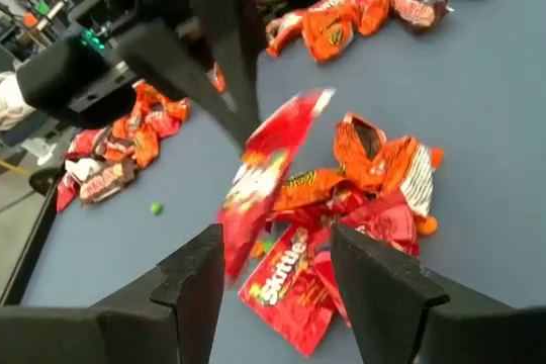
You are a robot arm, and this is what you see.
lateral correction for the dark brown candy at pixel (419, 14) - Right.
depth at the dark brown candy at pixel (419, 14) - 12.4 in.
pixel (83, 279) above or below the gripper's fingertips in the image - Below.
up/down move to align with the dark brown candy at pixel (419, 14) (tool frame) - 4.1 in up.
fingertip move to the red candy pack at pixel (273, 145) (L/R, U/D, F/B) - 0.0 in left, 0.8 in up, 2.0 in forward.
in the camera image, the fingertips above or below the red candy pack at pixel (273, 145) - Below.
